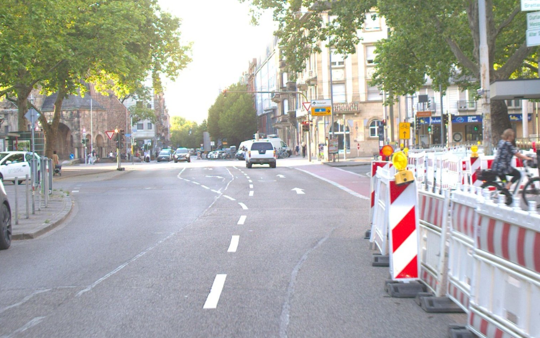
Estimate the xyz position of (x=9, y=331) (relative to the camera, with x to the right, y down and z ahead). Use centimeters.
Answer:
(-221, 137, 1028)

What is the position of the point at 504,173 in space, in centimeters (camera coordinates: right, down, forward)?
(510, 10, 2650)

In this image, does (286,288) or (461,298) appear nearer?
(461,298)

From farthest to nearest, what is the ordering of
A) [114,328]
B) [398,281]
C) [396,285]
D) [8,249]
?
[8,249]
[398,281]
[396,285]
[114,328]

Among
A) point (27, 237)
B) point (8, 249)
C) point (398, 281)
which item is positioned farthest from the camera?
point (27, 237)

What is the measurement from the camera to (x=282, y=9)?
51429mm

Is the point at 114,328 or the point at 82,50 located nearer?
the point at 114,328

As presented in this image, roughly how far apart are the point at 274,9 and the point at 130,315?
41.1 metres

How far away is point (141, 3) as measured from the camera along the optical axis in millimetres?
78791

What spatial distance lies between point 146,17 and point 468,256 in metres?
60.2

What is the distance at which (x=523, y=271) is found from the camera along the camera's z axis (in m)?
8.10

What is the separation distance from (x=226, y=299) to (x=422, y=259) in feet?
6.66

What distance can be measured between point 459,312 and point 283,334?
188 cm

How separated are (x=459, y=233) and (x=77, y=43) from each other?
5937cm

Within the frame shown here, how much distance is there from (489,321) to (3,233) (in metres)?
10.6

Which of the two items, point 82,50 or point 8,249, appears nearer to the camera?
point 8,249

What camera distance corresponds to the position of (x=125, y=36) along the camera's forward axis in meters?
78.1

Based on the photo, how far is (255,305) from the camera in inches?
468

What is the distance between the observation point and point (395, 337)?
1001 cm

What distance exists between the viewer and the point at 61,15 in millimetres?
63326

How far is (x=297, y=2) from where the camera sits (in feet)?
176

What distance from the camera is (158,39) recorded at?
79.7 metres

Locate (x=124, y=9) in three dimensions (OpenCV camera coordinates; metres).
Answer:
(-8.16, -8.91, 68.16)
